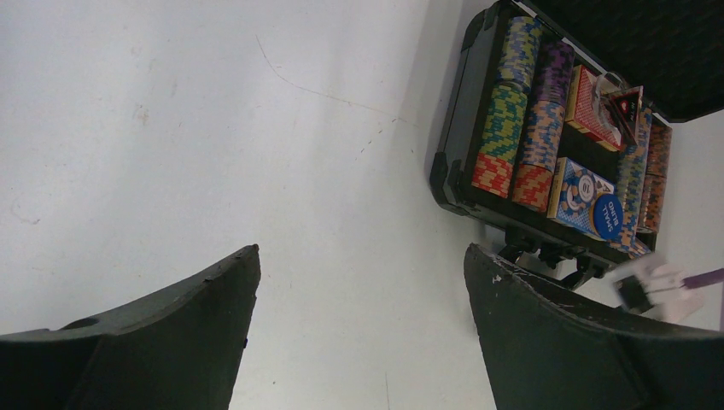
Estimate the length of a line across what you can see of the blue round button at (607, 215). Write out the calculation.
Actual size ≈ 4.8 cm
Opposite edges: (607, 194), (607, 239)
Size in pixels = 239 - 194 = 45 px
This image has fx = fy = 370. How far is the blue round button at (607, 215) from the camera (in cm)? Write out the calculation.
Depth = focal length · actual size / size in pixels = 370 · 4.8 / 45 = 39.5 cm
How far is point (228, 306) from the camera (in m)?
0.113
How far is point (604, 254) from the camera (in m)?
0.406
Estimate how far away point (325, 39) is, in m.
0.320
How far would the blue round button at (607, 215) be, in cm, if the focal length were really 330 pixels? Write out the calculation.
Depth = focal length · actual size / size in pixels = 330 · 4.8 / 45 = 35.2 cm
